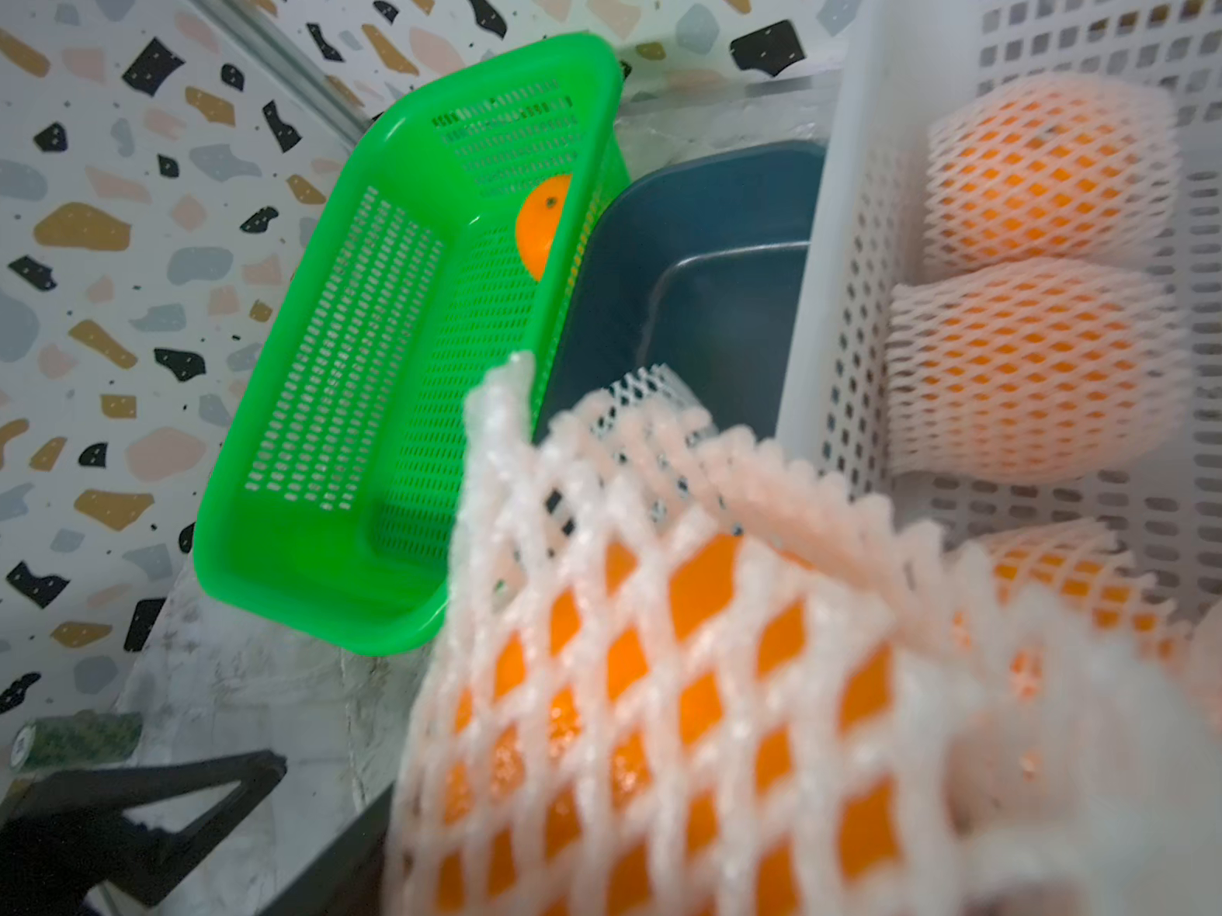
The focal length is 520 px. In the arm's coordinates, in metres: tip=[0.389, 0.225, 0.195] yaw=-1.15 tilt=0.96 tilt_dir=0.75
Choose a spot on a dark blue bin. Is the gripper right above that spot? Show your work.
Dark blue bin: at (696, 250)
Where the gripper would land: (843, 733)
Error right in the image ≈ -0.060 m
Error up in the image ≈ 0.271 m
Image right, in the arm's axes = (cos(yaw), sin(yaw)) = (cos(-1.15), sin(-1.15)) = (0.408, -0.913)
Image up, in the arm's axes = (-sin(yaw), cos(yaw)) = (0.913, 0.408)
Move = error right · image right + error up · image up = -0.060 · (0.408, -0.913) + 0.271 · (0.913, 0.408) = (0.223, 0.165) m
Goal = tip + move = (0.389, 0.225) + (0.223, 0.165) = (0.612, 0.390) m
Length of the move = √(0.223² + 0.165²) = 0.277 m
Lined up (within 0.02 m)? 0.277 ≥ 0.02, so no
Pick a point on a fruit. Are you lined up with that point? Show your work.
Fruit: at (541, 211)
Where the gripper would land: (843, 733)
Error right in the image ≈ -0.150 m
Error up in the image ≈ 0.293 m
Image right, in the arm's axes = (cos(yaw), sin(yaw)) = (cos(-1.15), sin(-1.15)) = (0.408, -0.913)
Image up, in the arm's axes = (-sin(yaw), cos(yaw)) = (0.913, 0.408)
Move = error right · image right + error up · image up = -0.150 · (0.408, -0.913) + 0.293 · (0.913, 0.408) = (0.206, 0.256) m
Goal = tip + move = (0.389, 0.225) + (0.206, 0.256) = (0.595, 0.481) m
Length of the move = √(0.206² + 0.256²) = 0.329 m
Lined up (within 0.02 m)? 0.329 ≥ 0.02, so no
